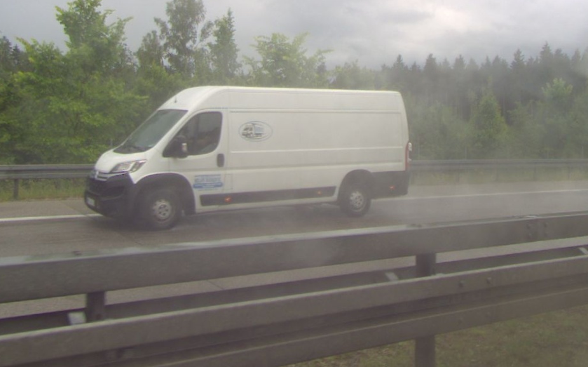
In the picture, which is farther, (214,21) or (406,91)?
(214,21)

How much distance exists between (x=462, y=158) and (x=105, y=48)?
10.7m

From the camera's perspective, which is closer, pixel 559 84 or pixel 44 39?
pixel 44 39

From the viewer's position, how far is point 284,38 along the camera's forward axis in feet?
68.6

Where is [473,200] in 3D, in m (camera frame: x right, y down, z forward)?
(4.14, 0.35, 14.63)

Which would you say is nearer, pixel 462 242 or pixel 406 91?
pixel 462 242

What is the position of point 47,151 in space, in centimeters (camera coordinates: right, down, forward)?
(-709, -89, 1784)

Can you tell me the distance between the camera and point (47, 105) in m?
17.2

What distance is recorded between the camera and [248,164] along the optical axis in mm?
11208

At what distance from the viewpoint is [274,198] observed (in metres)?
11.5

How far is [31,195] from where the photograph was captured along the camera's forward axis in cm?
1389

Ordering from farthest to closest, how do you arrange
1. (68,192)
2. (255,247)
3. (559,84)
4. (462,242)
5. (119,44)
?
1. (559,84)
2. (119,44)
3. (68,192)
4. (462,242)
5. (255,247)

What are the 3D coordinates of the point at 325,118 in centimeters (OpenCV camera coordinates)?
(59, -121, 1200)

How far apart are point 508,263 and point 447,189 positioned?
9744 mm

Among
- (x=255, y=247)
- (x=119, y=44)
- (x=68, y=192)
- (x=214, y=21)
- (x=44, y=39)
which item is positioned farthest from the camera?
(x=214, y=21)

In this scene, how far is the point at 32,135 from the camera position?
17285mm

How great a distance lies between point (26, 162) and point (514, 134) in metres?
21.6

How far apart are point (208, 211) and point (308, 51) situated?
10.7m

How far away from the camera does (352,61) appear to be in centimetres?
2304

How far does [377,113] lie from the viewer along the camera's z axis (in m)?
12.7

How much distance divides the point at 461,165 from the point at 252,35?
1014 centimetres

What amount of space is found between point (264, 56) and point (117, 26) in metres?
5.51

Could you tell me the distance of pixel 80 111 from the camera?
58.7ft
